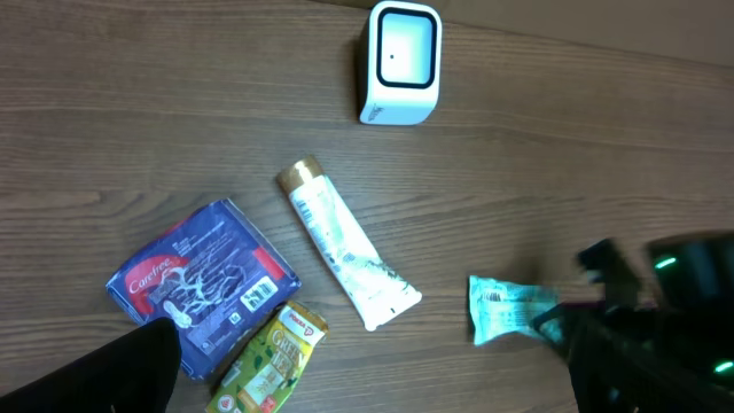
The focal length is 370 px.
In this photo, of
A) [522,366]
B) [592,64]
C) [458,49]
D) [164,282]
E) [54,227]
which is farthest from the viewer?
[592,64]

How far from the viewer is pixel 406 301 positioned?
0.423m

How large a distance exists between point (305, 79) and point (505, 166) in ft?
0.985

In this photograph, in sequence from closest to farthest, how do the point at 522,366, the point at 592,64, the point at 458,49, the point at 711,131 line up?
the point at 522,366
the point at 458,49
the point at 592,64
the point at 711,131

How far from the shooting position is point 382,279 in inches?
16.43

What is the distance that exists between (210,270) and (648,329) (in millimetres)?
409

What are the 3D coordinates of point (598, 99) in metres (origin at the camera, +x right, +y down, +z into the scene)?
(0.375, -0.178, 0.605)

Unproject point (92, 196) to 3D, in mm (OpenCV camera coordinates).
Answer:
(-285, -11, 380)

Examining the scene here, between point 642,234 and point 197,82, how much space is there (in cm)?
68.4

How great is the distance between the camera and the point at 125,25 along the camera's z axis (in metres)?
0.413

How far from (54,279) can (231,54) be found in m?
0.302

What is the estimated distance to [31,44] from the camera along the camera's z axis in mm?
384

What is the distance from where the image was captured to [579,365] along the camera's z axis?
0.294 ft

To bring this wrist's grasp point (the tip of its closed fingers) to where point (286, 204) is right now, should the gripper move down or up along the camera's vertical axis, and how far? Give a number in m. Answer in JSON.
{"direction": "up", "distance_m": 0.037}

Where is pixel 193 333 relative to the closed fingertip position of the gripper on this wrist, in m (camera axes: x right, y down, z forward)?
(-0.159, 0.080, 0.241)

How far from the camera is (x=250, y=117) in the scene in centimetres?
43.8

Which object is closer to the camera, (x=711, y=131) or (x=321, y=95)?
(x=321, y=95)

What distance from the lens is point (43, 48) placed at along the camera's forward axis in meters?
0.387

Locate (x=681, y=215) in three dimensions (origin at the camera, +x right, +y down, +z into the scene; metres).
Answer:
(0.529, 0.013, 0.623)

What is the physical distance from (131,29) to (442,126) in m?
0.391

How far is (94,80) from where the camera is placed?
396 mm

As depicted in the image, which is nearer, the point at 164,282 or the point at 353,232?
the point at 164,282

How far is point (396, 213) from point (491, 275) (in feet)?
0.517

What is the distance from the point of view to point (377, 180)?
0.473 meters

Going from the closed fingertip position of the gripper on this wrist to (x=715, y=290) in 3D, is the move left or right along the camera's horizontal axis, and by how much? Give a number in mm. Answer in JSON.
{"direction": "right", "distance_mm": 273}

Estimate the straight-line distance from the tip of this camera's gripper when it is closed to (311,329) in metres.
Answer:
0.290

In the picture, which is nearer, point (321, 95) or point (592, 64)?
point (321, 95)
